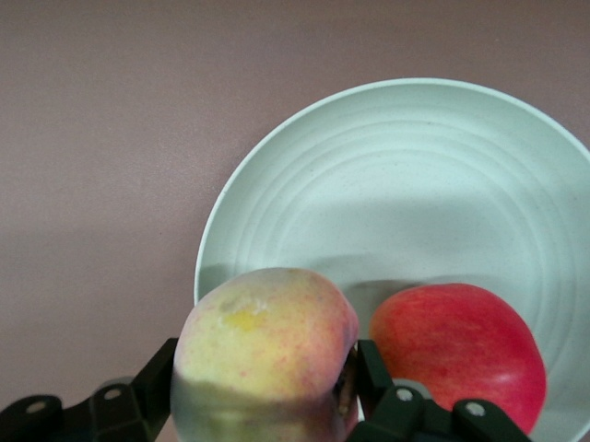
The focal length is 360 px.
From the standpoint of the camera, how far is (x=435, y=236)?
205mm

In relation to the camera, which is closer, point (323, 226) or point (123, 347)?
point (323, 226)

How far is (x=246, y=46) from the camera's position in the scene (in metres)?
0.21

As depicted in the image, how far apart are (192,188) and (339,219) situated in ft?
0.30

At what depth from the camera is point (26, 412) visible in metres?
0.10

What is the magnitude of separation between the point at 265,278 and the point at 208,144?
0.11 metres

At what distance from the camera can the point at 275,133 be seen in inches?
7.14

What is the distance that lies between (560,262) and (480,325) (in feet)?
0.29

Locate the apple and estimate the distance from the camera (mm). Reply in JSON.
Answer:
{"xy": [456, 355], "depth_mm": 141}

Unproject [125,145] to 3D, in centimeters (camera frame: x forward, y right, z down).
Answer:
(21.7, -10.5, -4.7)

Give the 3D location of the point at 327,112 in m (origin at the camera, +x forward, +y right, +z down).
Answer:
(0.186, 0.016, -0.057)

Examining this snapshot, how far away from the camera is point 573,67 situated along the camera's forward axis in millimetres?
195

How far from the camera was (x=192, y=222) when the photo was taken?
218mm

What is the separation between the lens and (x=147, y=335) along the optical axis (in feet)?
0.74

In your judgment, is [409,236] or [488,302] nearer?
[488,302]

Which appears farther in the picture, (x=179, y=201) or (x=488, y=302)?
(x=179, y=201)

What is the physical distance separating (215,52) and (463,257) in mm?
188

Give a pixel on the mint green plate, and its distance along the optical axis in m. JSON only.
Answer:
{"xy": [432, 184], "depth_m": 0.202}

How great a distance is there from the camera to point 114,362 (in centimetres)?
23.0
